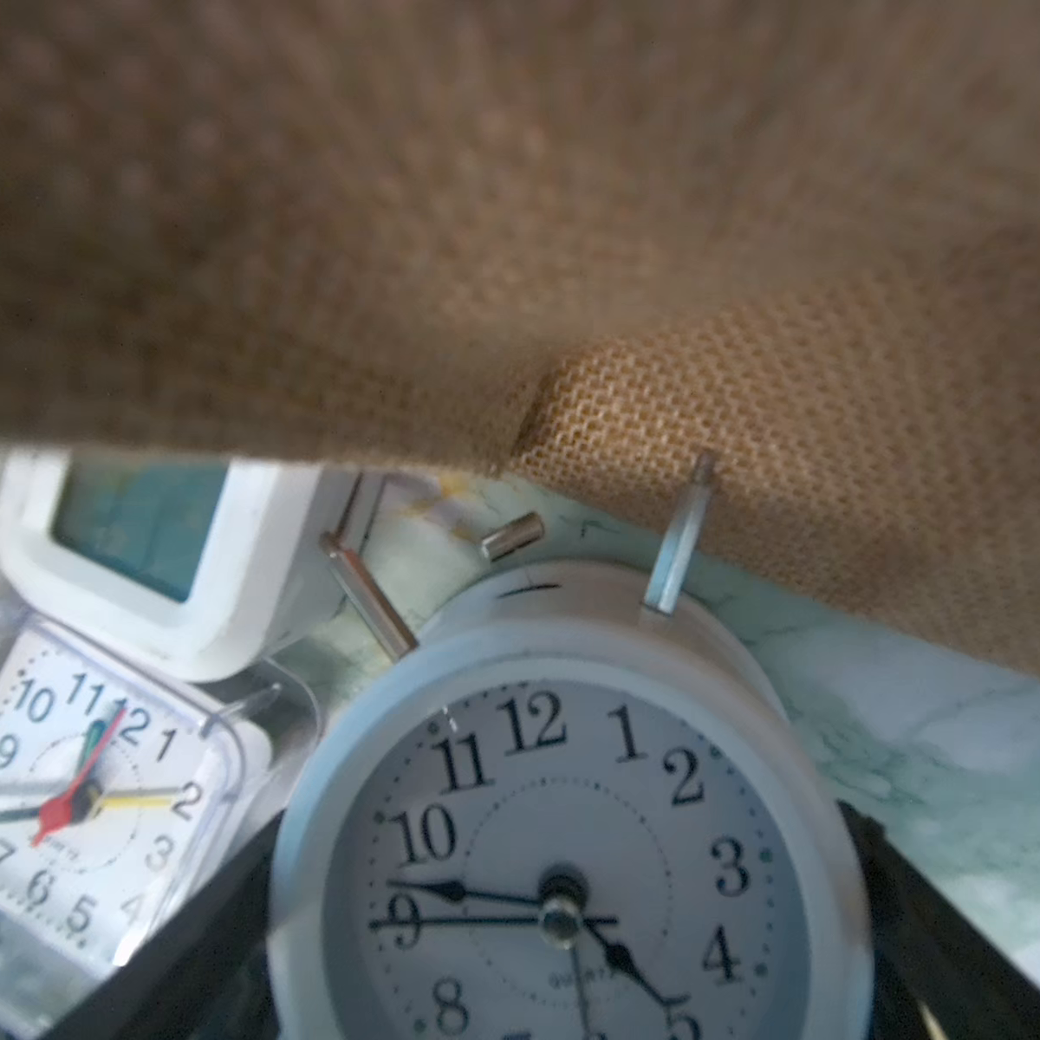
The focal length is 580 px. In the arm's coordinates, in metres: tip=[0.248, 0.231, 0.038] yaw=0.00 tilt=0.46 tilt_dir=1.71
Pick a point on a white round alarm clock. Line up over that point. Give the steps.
White round alarm clock: pixel (542, 899)
Spot straight below the gripper: (541, 841)
Error right in the picture ~ 0.001 m
Error up in the picture ~ 0.002 m
Picture right, in the arm's axes = (cos(yaw), sin(yaw)) = (cos(0.00), sin(0.00)) = (1.000, 0.000)
Picture up, in the arm's axes = (-sin(yaw), cos(yaw)) = (0.000, 1.000)
Move = error right * picture right + error up * picture up = 0.001 * (1.000, 0.000) + 0.002 * (0.000, 1.000) = (0.001, 0.002) m
Goal = tip + move = (0.248, 0.231) + (0.001, 0.002) = (0.249, 0.233) m
Distance to move = sqrt(0.001**2 + 0.002**2) = 0.002 m
Lined up already (within 0.02 m)? 0.002 < 0.02, so yes
